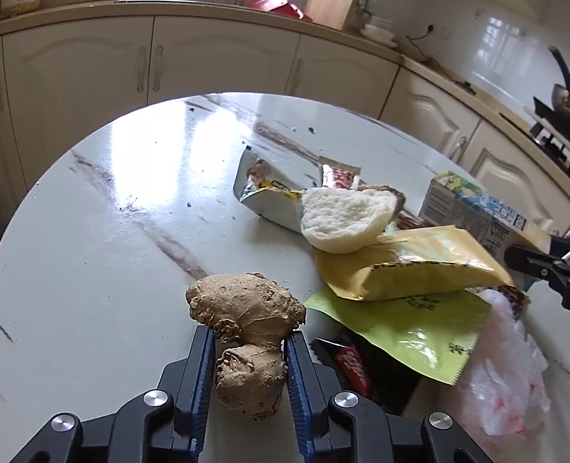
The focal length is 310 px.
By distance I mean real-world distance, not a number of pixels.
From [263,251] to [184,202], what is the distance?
5.8 cm

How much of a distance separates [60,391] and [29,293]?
2.09 inches

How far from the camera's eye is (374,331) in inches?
5.44

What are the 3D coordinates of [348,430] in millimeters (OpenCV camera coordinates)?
(18, 51, 71)

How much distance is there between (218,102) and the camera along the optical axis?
1.073ft

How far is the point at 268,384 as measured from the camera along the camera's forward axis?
104 mm

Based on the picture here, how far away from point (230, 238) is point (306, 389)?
0.107 meters

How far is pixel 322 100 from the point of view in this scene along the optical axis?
39.00 inches

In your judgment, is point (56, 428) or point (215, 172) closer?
point (56, 428)

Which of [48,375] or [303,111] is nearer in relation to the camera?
[48,375]

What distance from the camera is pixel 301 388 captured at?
0.087 metres

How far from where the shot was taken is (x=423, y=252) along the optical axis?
6.07 inches

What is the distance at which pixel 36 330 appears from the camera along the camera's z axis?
0.102 m

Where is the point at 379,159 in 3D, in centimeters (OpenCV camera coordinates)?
(9.8, -7.5, 31.9)

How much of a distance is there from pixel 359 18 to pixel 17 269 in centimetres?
168.9

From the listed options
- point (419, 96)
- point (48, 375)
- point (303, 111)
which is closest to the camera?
point (48, 375)

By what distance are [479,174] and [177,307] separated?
959 millimetres

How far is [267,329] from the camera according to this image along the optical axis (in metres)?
0.118

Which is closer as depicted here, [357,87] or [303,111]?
[303,111]

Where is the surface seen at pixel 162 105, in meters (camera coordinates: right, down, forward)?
(-0.120, -0.132, 0.293)

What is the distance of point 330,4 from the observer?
974 mm

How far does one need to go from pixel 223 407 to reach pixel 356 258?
9.9 centimetres

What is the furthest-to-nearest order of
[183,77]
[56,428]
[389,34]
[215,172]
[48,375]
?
1. [389,34]
2. [183,77]
3. [215,172]
4. [48,375]
5. [56,428]
